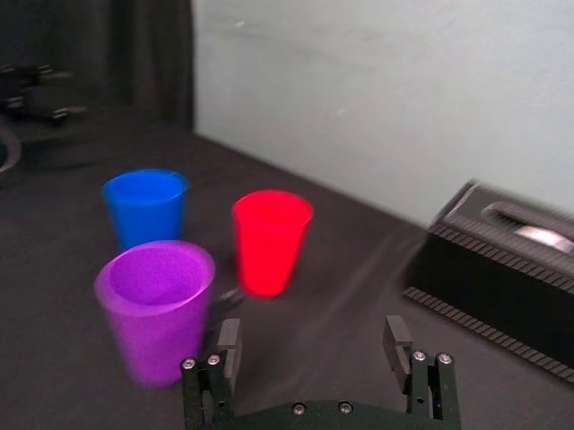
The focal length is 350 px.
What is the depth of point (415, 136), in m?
0.730
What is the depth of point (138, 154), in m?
0.558
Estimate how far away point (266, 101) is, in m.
0.902
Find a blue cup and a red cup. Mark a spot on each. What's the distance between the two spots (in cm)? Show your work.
Blue cup: pixel (150, 190), depth ≈ 33.9 cm
Red cup: pixel (272, 219), depth ≈ 34.1 cm
Offset in the image plane ≈ 12.1 cm
Depth offset = 34.1 − 33.9 = 0.2 cm
Total distance = √(offset in the image plane² + depth offset²) = √(12.1² + 0.2²) = 12.1 cm
